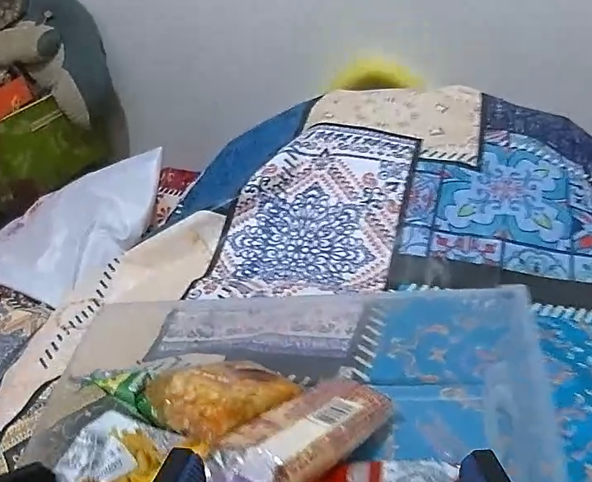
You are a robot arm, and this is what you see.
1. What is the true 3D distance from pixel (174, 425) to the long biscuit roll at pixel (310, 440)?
approx 6.8 centimetres
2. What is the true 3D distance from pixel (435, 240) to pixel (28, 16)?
approx 166.9 centimetres
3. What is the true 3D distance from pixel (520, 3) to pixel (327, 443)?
approx 123.0 centimetres
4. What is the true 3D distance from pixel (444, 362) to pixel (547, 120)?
approx 41.0 centimetres
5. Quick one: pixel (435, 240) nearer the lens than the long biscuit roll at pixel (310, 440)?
No.
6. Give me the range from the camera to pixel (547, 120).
I'd estimate 57.1 centimetres.
